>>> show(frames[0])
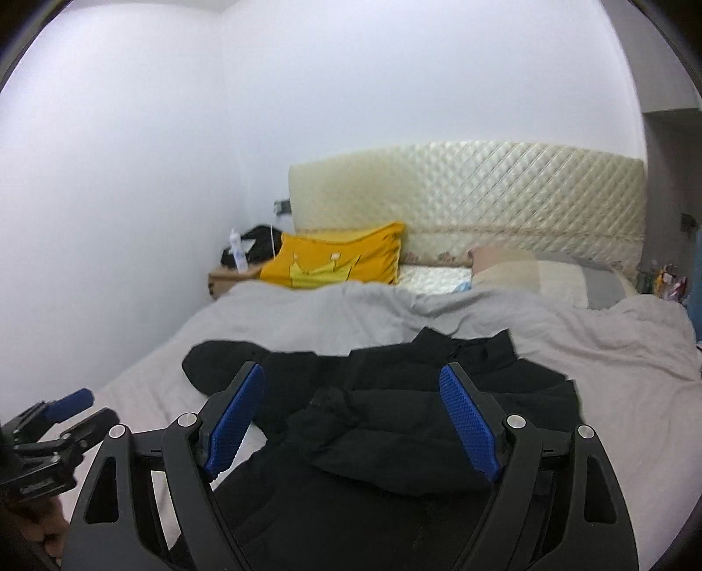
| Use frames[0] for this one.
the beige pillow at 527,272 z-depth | 69.6 centimeters |
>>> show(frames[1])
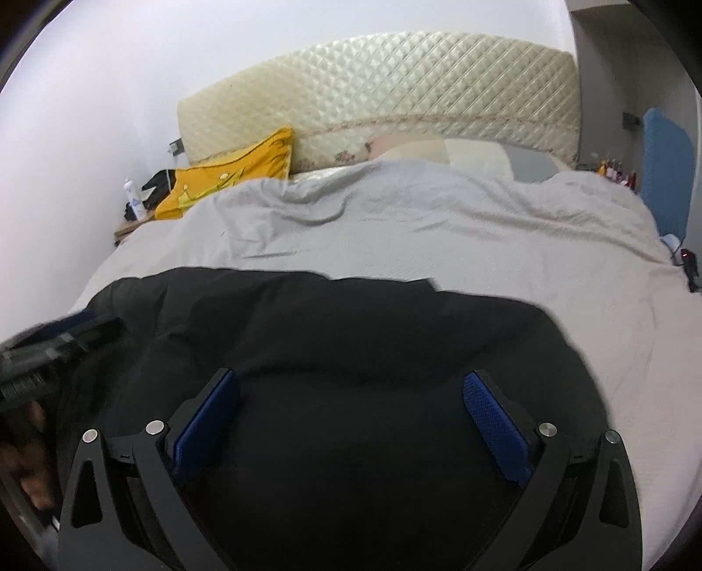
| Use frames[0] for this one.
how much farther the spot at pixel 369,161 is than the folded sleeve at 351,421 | 69.5 centimeters |
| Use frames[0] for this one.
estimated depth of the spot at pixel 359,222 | 117.7 centimeters |
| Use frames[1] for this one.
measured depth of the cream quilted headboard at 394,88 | 71.7 centimeters |
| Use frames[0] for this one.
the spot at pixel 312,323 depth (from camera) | 69.6 centimeters |
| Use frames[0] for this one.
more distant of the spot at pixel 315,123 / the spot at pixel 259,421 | the spot at pixel 315,123 |
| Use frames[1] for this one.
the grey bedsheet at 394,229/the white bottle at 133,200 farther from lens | the white bottle |
